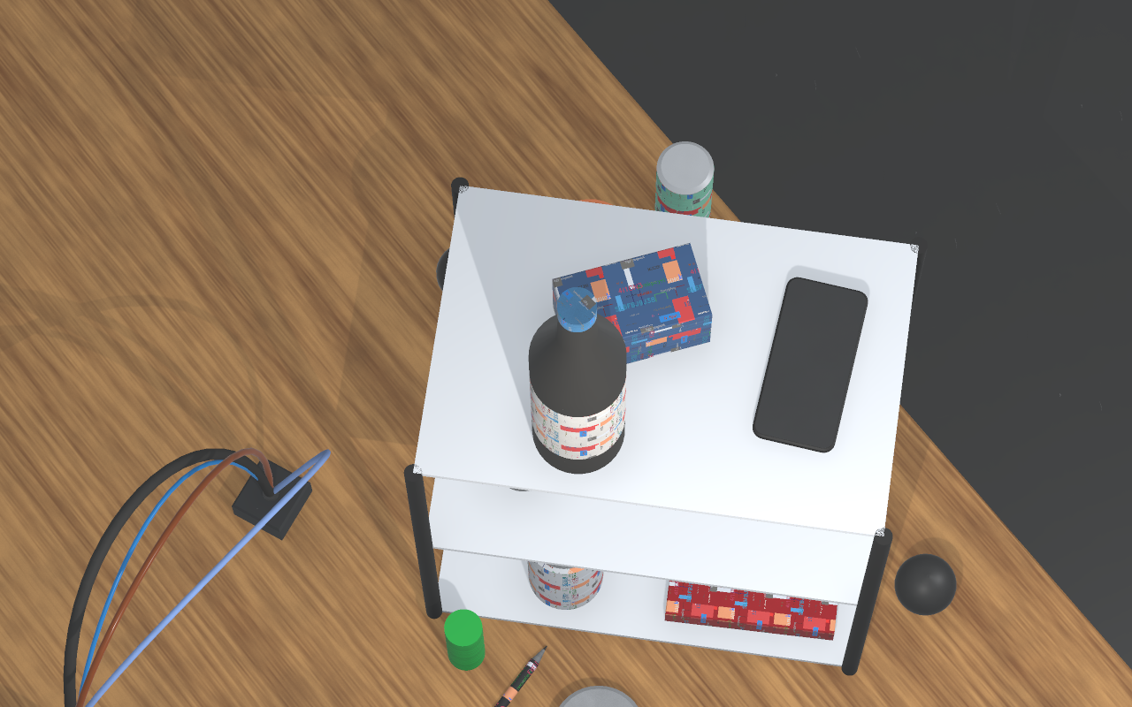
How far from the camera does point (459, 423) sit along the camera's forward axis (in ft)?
10.142

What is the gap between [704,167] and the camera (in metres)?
3.485

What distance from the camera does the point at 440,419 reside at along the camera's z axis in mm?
3093

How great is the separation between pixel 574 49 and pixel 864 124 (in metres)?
0.980

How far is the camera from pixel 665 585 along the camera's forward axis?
3.488m

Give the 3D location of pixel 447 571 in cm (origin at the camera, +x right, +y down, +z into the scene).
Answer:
(-10.9, 20.2, 349.4)

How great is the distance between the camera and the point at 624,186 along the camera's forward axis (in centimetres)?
362.3

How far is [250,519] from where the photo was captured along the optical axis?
3.498 m

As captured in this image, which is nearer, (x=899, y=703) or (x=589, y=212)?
(x=589, y=212)

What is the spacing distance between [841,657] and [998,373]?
1078 millimetres

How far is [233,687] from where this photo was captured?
3465mm

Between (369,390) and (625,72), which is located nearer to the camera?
(369,390)

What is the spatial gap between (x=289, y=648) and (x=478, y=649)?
0.184m

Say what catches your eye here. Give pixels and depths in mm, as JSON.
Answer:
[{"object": "cylinder", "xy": [464, 639], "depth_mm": 3387}, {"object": "bottle", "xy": [577, 386], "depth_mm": 2887}]

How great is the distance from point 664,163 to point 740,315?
397 millimetres

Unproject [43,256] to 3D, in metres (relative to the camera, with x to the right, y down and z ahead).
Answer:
(-0.499, -0.092, 3.604)

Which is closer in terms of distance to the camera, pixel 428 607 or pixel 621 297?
pixel 621 297

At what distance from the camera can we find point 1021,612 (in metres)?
3.483
